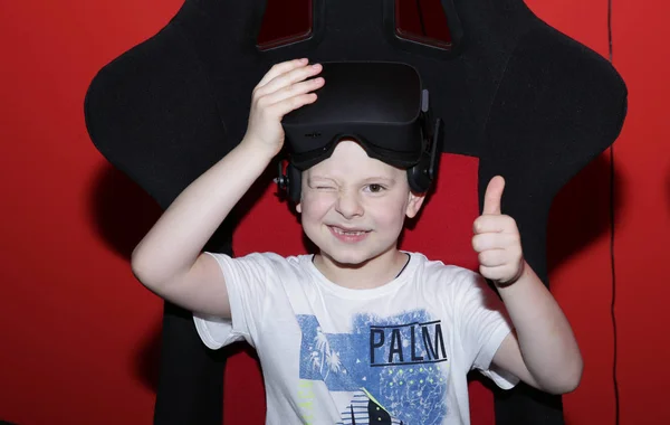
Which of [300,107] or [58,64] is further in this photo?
[58,64]

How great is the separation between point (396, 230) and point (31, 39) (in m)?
0.94

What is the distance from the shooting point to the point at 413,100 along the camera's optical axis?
3.79 ft

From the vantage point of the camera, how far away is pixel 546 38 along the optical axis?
117 centimetres

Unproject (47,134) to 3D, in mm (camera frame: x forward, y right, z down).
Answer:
(1731, -608, -164)

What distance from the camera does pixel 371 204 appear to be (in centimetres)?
118

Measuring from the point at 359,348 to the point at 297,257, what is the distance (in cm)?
20

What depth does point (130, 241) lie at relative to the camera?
176 centimetres

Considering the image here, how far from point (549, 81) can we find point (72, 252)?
3.66 ft

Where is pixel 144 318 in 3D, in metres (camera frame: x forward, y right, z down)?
(1.81, -0.42, 0.23)

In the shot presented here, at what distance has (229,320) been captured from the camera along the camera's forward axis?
124 centimetres

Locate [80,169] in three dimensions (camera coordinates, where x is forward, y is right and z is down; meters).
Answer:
(1.74, -0.54, -0.09)

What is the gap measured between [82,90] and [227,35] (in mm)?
578

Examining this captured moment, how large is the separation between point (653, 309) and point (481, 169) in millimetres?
712

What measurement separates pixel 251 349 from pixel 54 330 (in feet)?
2.31

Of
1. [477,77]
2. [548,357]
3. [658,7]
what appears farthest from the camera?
[658,7]

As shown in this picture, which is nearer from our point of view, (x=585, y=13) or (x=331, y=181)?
(x=331, y=181)

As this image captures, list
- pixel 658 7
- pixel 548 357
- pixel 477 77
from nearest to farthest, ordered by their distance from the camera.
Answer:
1. pixel 548 357
2. pixel 477 77
3. pixel 658 7

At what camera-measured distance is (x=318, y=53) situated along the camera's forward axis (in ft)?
4.28

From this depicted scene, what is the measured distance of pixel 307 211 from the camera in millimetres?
1195

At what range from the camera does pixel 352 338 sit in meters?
1.21

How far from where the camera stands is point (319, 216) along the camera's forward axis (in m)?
1.19

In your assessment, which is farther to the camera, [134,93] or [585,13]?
[585,13]
